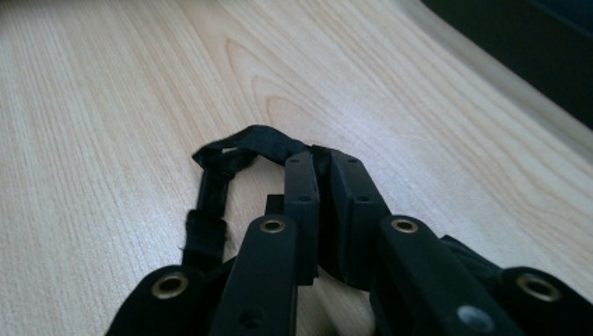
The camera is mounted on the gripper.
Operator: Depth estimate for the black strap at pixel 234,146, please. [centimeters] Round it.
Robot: about 10 cm
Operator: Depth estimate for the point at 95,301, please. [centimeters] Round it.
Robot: about 10 cm
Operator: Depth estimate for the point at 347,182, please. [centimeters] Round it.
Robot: about 8 cm
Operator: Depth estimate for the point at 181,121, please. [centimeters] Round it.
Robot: about 14 cm
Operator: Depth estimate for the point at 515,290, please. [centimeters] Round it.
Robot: about 5 cm
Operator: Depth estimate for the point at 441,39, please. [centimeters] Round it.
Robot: about 15 cm
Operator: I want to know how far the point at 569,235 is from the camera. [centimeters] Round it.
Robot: about 11 cm
